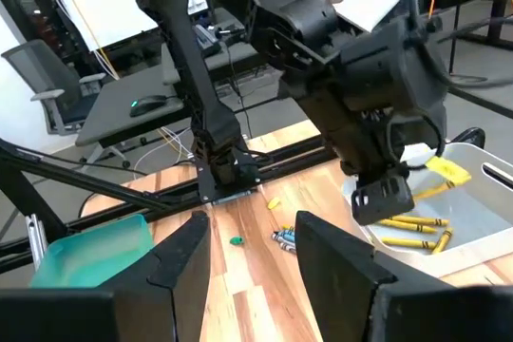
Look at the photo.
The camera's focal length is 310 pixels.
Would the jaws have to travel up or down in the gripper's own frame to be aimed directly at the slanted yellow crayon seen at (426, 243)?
down

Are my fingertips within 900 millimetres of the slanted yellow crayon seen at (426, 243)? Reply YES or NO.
YES

